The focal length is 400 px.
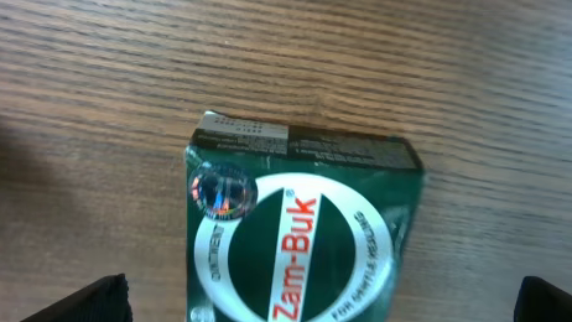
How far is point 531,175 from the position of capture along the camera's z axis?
12.8 centimetres

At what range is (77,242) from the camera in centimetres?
15.0

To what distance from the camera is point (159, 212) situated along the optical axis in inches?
5.61

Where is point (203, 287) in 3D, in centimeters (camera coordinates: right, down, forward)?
(-2.4, 3.7, 12.0)

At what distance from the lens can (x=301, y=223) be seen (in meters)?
0.109

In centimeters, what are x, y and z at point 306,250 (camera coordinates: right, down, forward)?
(0.6, 2.5, 11.3)

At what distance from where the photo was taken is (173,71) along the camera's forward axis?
0.394 ft

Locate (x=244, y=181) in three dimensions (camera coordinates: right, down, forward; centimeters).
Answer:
(-1.0, 0.5, 10.5)

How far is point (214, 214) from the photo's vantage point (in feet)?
0.358

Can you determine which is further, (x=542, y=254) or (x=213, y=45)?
(x=542, y=254)

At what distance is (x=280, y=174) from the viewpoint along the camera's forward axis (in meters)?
0.104

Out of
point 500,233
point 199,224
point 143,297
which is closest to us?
point 199,224

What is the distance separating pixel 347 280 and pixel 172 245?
6.7cm

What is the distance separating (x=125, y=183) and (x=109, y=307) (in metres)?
0.054

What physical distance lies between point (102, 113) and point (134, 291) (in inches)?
2.83

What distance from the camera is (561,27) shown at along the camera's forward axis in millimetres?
106

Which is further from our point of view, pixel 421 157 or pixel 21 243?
pixel 21 243

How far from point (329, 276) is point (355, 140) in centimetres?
4.0

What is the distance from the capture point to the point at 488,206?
0.134 metres

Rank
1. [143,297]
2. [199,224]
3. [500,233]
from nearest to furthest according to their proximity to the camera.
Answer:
[199,224] < [500,233] < [143,297]

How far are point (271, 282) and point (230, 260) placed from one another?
14 millimetres
